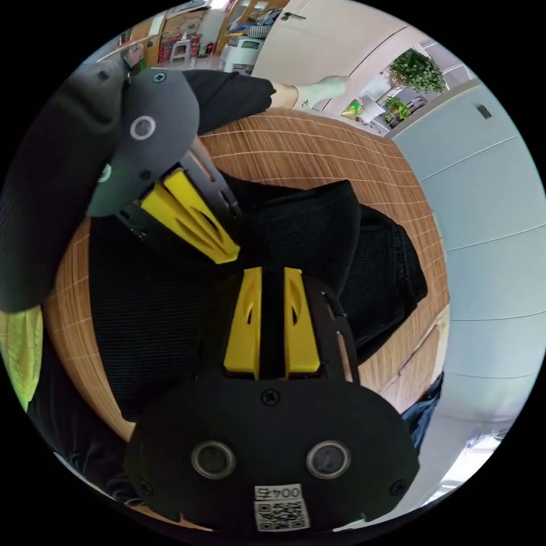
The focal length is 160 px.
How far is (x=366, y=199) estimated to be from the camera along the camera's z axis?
356 mm

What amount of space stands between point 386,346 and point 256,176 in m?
0.496

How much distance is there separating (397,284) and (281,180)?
31.6 cm

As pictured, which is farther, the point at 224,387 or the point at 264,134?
the point at 264,134

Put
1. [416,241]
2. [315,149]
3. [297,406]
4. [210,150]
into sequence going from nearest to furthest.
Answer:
[297,406] < [210,150] < [315,149] < [416,241]

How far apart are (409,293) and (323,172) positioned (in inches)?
13.10

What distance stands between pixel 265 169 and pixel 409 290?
1.272ft

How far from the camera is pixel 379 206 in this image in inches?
14.70

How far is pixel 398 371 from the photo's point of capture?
35.0 centimetres

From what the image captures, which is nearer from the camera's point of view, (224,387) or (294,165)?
(224,387)

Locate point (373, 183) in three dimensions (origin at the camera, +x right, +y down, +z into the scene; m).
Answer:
(0.294, -0.283, 0.379)

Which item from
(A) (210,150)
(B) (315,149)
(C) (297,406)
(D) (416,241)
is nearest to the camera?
(C) (297,406)

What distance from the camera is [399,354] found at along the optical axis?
1.155 ft

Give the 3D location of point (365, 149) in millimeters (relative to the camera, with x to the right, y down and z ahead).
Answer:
(321, -456, 401)

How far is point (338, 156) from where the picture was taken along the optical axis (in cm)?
34.5

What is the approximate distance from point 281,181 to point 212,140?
17.8 cm

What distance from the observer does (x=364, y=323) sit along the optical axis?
0.787ft

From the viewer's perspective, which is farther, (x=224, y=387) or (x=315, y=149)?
(x=315, y=149)

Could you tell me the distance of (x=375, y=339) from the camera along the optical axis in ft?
0.794

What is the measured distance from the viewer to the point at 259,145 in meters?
0.279

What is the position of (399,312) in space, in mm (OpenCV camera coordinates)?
(246, 68, 256)

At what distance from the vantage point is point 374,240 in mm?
264

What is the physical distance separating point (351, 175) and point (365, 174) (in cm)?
7.6
